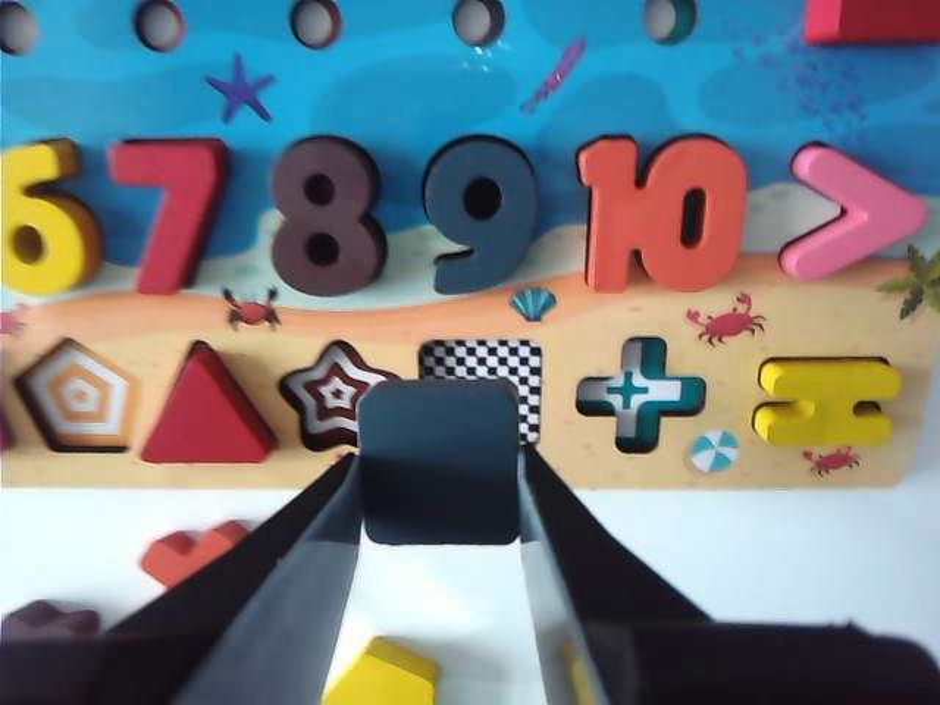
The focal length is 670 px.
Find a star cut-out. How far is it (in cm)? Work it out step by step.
Location: (325, 389)
Endpoints: (301, 438), (357, 353)
Size in pixels = sqrt((357 - 301)^2 + (438 - 353)^2) = 102 px
Actual size ≈ 3.2 cm
Distance from the camera = focal length * actual size / size in pixels = 670 * 3.2 / 102 = 21.0 cm
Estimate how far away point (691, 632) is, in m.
0.04
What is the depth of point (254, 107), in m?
0.17
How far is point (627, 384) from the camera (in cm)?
19.8
